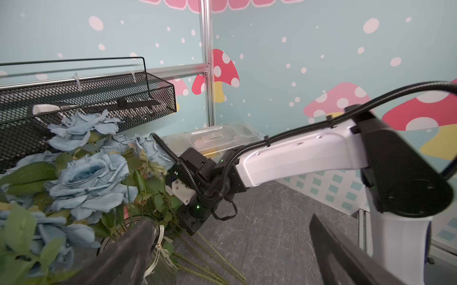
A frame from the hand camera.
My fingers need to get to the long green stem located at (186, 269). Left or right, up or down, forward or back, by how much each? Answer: Left by 11.7 cm / down by 39.0 cm / forward by 16.6 cm
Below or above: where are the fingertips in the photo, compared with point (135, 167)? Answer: Below
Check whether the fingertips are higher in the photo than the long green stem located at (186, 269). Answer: Yes
